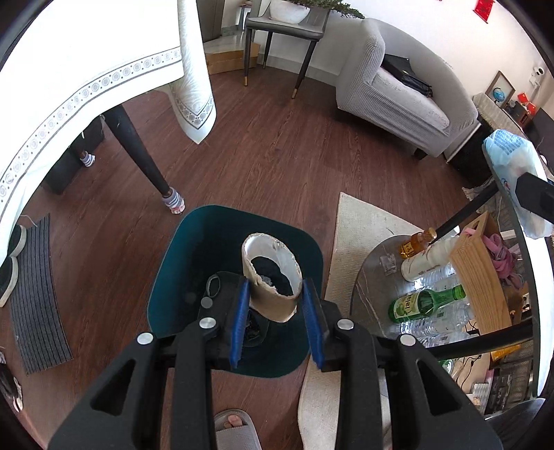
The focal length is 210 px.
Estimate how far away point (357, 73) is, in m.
0.705
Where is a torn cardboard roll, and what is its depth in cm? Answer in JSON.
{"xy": [277, 306], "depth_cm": 11.4}
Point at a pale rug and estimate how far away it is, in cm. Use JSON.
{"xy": [364, 225], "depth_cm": 71.3}
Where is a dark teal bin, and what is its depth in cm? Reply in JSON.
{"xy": [206, 242], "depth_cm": 38.9}
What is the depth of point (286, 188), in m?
0.722
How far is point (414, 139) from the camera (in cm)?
88.1
